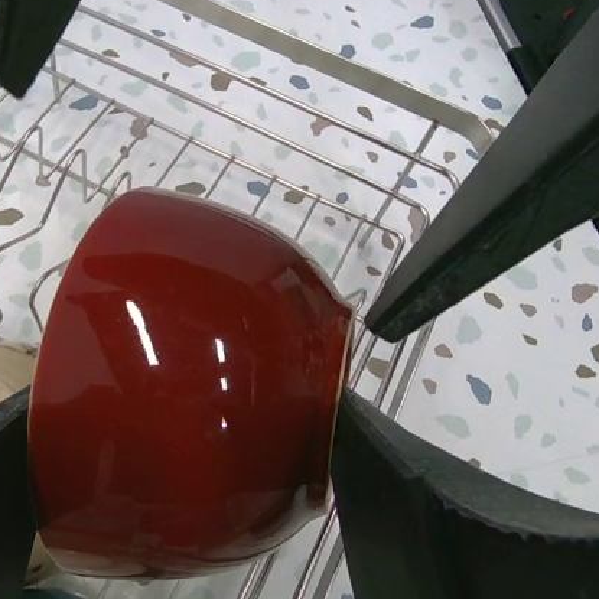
Query: how wide is the red bowl at x=191, y=367, more than 5 centimeters?
Result: yes
Query: How far away from the viewer does the red bowl at x=191, y=367 sit? Roughly is fine.
Result: 12 centimeters
